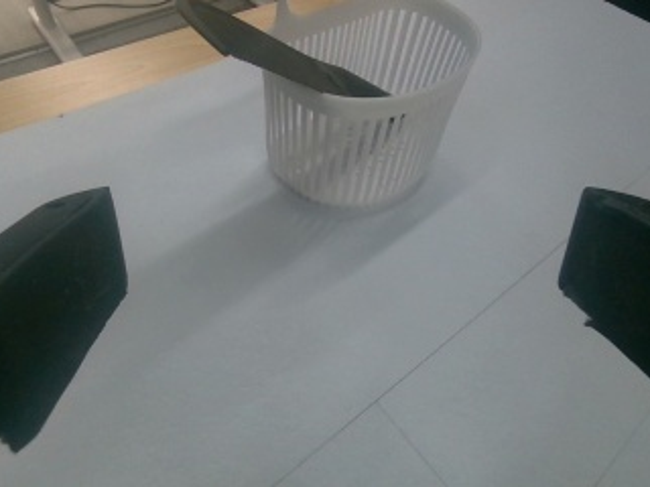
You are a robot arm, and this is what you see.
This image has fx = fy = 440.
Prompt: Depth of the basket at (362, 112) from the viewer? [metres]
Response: ~0.22 metres

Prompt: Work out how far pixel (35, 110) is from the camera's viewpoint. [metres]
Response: ~0.36 metres

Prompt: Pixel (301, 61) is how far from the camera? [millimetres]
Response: ~231 millimetres

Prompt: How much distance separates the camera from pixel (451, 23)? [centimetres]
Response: ~29 centimetres

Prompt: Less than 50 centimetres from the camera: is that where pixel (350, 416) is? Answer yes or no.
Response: yes

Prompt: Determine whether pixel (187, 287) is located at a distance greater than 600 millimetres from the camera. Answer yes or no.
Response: no

